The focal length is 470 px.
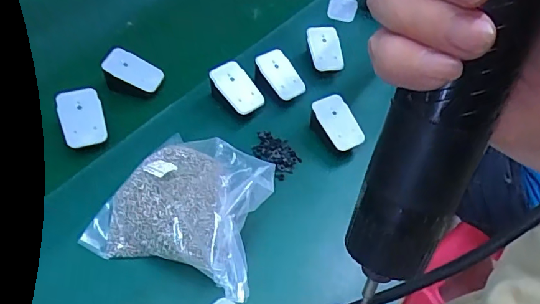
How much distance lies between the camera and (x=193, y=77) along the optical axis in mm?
1834

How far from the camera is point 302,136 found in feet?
1.917

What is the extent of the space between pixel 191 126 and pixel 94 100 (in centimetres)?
11.5

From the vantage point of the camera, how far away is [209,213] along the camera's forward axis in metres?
0.439

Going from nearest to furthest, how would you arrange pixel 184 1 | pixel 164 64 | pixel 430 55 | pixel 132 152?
pixel 430 55
pixel 132 152
pixel 184 1
pixel 164 64

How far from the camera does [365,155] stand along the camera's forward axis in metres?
0.564

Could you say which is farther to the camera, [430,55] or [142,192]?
[142,192]

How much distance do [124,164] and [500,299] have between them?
1.343 ft

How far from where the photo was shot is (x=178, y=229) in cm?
41.6

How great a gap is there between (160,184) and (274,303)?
15.7cm

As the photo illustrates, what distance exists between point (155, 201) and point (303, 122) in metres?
0.241

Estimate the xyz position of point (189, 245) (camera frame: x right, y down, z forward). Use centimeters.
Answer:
(-7.1, 8.3, 41.5)

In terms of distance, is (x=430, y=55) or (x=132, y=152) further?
(x=132, y=152)

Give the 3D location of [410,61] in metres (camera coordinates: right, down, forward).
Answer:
(0.043, -0.028, 0.143)

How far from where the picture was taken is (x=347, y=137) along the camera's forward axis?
1.838ft

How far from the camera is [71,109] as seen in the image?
0.528 meters

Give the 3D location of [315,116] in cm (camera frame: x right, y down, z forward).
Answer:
(5.4, -4.2, 56.5)

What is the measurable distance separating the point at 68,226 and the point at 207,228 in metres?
0.153

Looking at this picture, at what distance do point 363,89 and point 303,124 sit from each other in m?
0.105

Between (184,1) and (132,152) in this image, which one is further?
(184,1)

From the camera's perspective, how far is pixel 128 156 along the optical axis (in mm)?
531

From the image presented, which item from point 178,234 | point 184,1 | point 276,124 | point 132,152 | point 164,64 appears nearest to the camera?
point 178,234

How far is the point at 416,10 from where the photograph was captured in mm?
139
